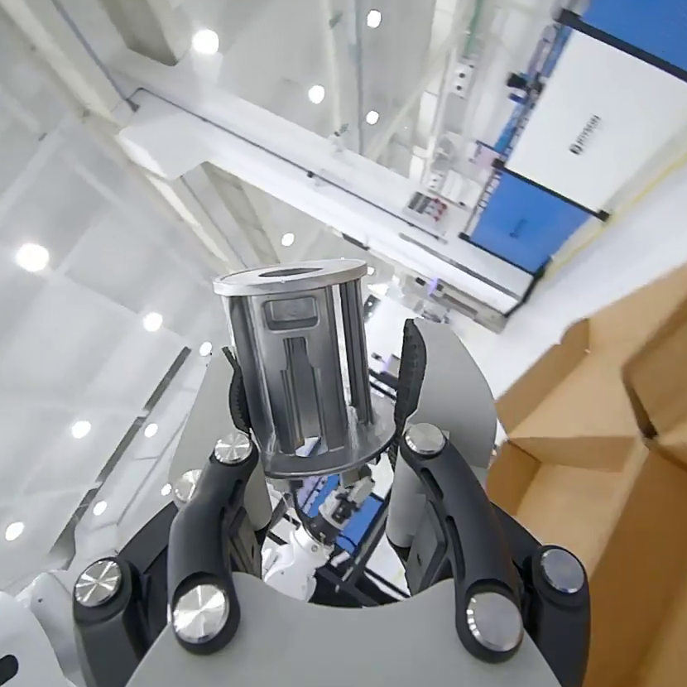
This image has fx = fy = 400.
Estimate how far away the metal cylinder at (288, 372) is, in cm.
11.1
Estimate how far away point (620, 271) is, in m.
2.438
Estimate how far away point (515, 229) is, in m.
4.080
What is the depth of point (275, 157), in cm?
368.8
